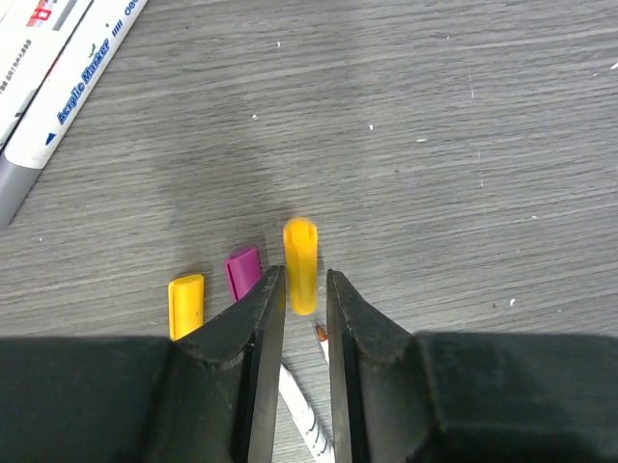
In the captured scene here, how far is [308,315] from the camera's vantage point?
169 mm

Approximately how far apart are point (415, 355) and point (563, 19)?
16.6cm

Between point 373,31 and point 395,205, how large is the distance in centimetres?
6.8

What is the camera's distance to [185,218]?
15.1cm

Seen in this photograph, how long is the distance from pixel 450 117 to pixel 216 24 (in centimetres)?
9.5

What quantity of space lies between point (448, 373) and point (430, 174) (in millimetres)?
133

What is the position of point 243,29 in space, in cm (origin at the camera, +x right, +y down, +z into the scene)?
(-2.4, -7.3, 13.4)

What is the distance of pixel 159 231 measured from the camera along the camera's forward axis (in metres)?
0.152

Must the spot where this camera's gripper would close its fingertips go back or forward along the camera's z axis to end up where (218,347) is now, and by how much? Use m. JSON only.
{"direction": "back", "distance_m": 0.077}

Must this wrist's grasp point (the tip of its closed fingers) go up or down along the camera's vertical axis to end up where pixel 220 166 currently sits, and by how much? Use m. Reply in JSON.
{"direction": "up", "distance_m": 0.043}

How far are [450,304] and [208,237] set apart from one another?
0.113m

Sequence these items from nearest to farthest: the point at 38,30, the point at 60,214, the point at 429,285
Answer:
the point at 38,30, the point at 60,214, the point at 429,285

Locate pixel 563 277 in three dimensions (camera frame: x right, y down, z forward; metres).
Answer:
(0.121, 0.021, 0.178)

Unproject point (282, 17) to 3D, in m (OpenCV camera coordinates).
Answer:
(-0.010, -0.077, 0.135)

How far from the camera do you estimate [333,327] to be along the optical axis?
4.61 inches

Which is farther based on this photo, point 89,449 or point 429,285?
point 429,285

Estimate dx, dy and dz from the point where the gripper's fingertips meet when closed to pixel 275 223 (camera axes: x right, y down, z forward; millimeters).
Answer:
(-12, -21, 6)

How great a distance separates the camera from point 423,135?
152 mm

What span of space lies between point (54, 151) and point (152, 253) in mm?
51

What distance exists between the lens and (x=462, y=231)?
166 millimetres

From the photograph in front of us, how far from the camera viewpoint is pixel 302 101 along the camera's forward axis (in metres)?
0.144

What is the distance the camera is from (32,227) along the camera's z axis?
0.478 ft

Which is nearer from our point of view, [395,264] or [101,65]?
[101,65]

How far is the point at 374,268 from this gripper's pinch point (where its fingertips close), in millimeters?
35

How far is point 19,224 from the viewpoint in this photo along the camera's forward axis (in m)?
0.145

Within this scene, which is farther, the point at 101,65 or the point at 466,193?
the point at 466,193

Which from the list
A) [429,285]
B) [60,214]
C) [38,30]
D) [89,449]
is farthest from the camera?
[429,285]
